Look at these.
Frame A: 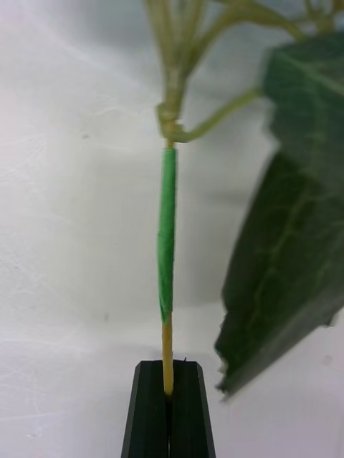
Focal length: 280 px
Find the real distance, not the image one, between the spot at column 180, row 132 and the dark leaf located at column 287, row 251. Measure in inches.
About 2.2 inches.
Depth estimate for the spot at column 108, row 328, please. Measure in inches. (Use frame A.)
About 4.6 inches.
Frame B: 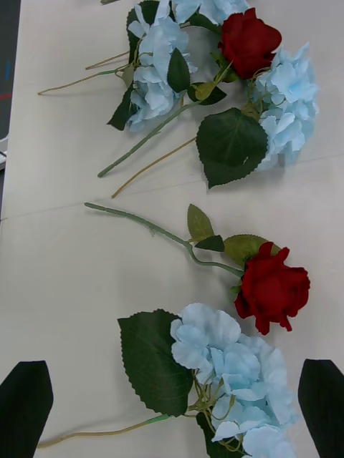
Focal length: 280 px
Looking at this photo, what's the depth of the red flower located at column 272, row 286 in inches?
About 10.5 inches.
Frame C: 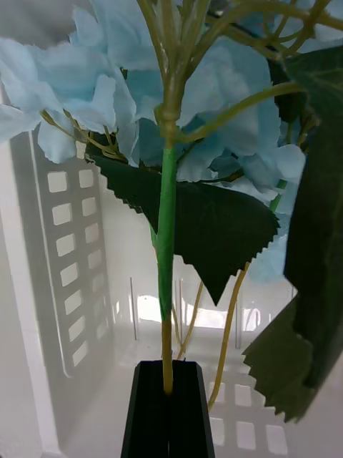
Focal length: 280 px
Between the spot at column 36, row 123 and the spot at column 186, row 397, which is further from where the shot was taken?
The spot at column 36, row 123.
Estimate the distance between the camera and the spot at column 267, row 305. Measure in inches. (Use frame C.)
About 10.6 inches.
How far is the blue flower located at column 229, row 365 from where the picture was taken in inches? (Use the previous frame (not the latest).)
About 9.8 inches.
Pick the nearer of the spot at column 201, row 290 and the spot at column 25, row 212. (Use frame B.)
The spot at column 201, row 290.
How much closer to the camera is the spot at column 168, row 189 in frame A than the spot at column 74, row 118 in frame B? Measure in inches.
14.8 inches.
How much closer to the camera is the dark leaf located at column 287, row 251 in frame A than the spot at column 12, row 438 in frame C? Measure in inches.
12.1 inches.
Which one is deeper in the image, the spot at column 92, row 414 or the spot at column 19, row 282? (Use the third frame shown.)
The spot at column 92, row 414.
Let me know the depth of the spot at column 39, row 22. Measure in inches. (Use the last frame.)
About 7.0 inches.
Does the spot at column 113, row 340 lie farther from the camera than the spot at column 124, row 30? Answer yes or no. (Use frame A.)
Yes.
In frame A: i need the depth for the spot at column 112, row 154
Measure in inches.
About 4.0 inches.
